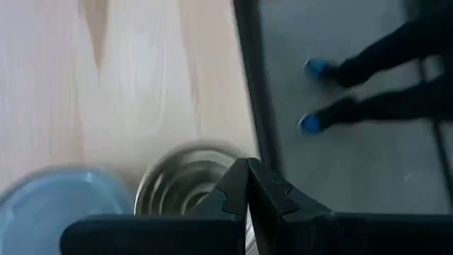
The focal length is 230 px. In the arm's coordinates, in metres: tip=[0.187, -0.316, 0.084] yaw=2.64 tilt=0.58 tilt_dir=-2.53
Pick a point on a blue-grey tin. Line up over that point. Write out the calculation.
Blue-grey tin: pixel (49, 207)
Going straight down, the gripper lands at: (211, 168)
Offset right in the image ≈ -0.104 m
Offset up in the image ≈ -0.023 m
Image right, in the arm's axes = (cos(yaw), sin(yaw)) = (cos(2.64), sin(2.64)) = (-0.877, 0.481)
Image up, in the arm's axes = (-sin(yaw), cos(yaw)) = (-0.481, -0.877)
Move = offset right × image right + offset up × image up = -0.104 × (-0.877, 0.481) + (-0.023) × (-0.481, -0.877) = (0.102, -0.030) m
Target = tip + move = (0.187, -0.316) + (0.102, -0.030) = (0.289, -0.346) m
Distance to move = √(0.102² + (-0.030)²) = 0.106 m
Lined up already (within 0.02 m)? 0.106 ≥ 0.02, so no
